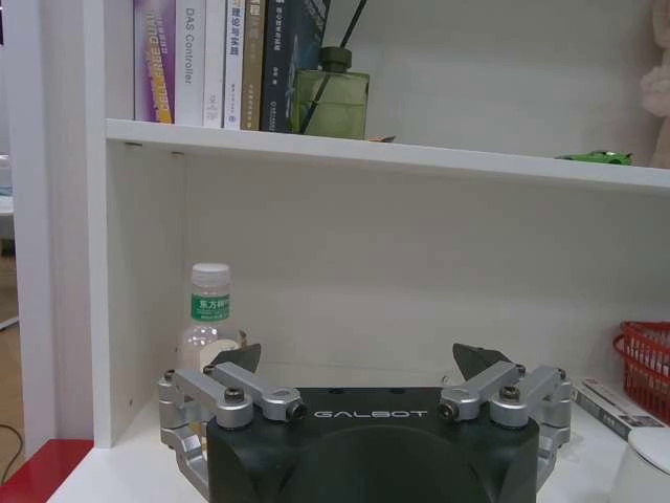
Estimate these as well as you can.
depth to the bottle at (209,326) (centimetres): 44.3
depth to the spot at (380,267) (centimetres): 66.6
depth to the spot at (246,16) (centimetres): 42.1
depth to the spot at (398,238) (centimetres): 65.9
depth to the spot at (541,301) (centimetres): 68.8
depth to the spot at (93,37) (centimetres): 37.2
